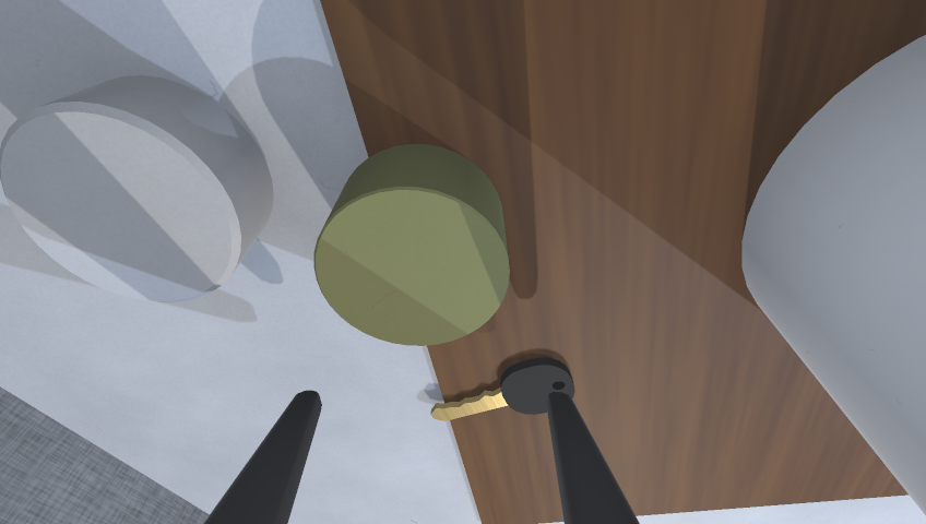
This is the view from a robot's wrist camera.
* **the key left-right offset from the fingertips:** Right 1.0 inches
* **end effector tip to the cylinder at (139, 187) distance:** 3.3 inches
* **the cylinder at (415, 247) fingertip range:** 2.1 inches
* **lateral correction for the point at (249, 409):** Left 2.7 inches
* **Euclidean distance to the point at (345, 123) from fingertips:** 2.9 inches
